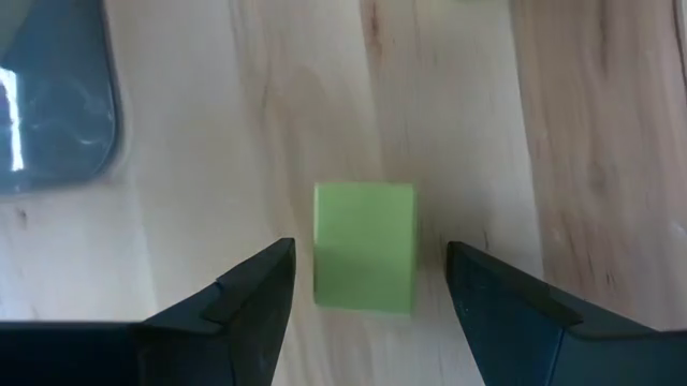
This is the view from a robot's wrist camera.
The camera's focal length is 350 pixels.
Comparing the point at (430, 262) with the point at (88, 192), the nearer to the camera is the point at (430, 262).
Given the pale wooden table at (601, 128) and the point at (17, 177), the farther one from the lens is the point at (17, 177).
The estimated depth of the light green cube-like block at (365, 249) from the camera is 9.5cm.
From the viewpoint, the point at (178, 127) is farther than the point at (668, 213) by approximately 2.6cm.
The z-distance from the camera to the point at (564, 52) is 10.1cm.
Measured point to point, the pale wooden table at (601, 128) and the light green cube-like block at (365, 249) are 7.8cm apart.
The estimated depth of the point at (297, 367) from the camera is 12.0cm.
